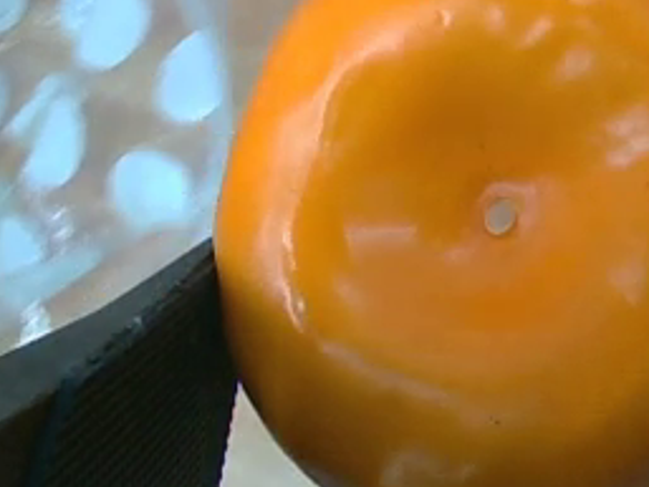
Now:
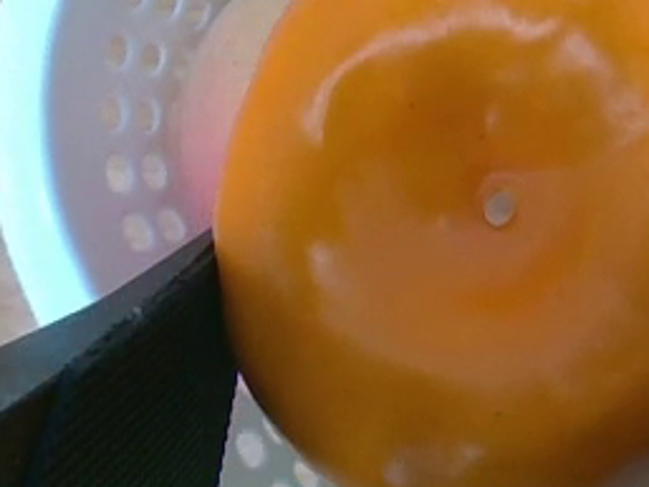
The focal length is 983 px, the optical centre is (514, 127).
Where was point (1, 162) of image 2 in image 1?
out of view
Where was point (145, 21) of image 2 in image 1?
out of view
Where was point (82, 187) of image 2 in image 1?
out of view
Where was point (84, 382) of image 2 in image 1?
on the gripper
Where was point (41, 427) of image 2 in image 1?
on the gripper
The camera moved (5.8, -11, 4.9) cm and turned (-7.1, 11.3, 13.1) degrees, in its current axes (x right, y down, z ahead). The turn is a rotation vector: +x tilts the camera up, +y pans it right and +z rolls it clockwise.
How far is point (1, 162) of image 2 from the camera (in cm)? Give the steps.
Match in image 1: out of view, so can't triangulate
Depth by eye ≈ 16.5 cm
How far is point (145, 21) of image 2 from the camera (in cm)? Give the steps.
Match in image 1: out of view, so can't triangulate
Depth by eye ≈ 18.7 cm
